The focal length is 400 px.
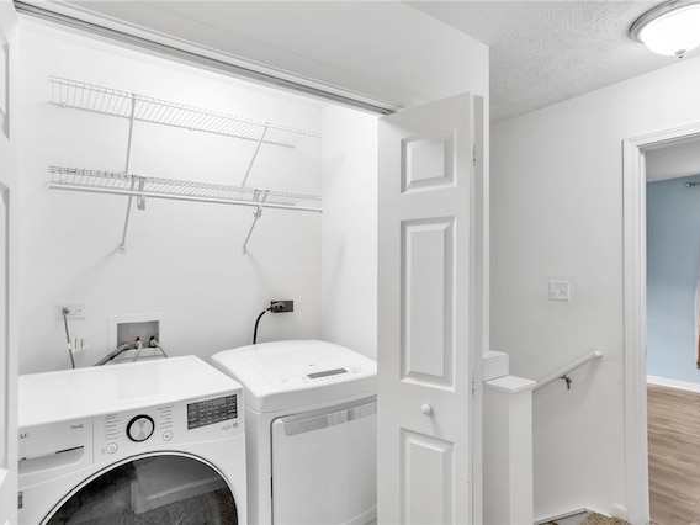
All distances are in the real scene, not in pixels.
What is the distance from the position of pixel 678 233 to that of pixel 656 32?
398 centimetres

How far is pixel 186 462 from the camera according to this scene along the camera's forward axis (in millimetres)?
1459

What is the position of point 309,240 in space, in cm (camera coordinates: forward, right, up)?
(268, -27, 14)

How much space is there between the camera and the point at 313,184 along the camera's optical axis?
2.72 metres

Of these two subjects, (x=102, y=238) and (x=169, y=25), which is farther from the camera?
(x=102, y=238)

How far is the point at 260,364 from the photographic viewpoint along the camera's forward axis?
1.92 metres

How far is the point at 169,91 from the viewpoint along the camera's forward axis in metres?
2.18

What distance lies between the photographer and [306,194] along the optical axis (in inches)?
106

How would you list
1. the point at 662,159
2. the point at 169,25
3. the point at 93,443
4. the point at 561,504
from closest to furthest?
the point at 169,25 < the point at 93,443 < the point at 561,504 < the point at 662,159

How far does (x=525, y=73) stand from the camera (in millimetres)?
2007

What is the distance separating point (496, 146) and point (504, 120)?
169 mm

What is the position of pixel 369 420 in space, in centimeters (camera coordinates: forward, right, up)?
(188, 9, -74)

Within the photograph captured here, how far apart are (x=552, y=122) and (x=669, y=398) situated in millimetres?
3557

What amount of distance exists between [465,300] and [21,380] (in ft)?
5.77

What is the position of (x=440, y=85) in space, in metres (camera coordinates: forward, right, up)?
(1.63, 0.36, 0.71)

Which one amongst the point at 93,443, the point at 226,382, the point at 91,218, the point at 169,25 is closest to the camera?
the point at 169,25

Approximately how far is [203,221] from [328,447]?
139cm

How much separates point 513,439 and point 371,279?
1043mm

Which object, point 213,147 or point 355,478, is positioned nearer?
point 355,478

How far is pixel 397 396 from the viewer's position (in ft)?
5.14

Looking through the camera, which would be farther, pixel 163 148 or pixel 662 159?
pixel 662 159

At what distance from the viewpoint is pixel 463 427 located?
4.46ft

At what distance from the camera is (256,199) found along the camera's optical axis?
7.74 feet
